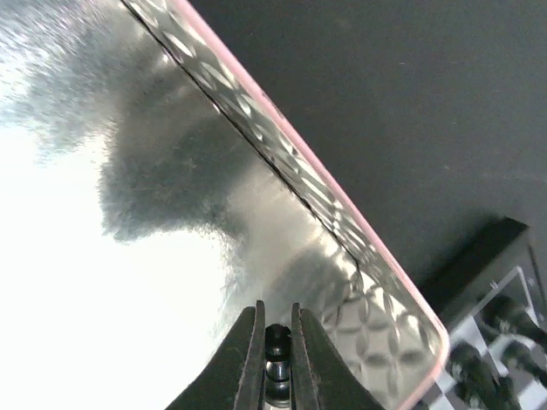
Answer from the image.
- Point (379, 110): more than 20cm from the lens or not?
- No
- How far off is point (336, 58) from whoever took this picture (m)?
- 0.109m
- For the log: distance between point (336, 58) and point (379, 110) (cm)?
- 2.5cm
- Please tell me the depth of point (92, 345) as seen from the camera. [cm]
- 10.7cm
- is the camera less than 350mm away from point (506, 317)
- Yes
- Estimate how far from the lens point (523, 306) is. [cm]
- 15.8cm
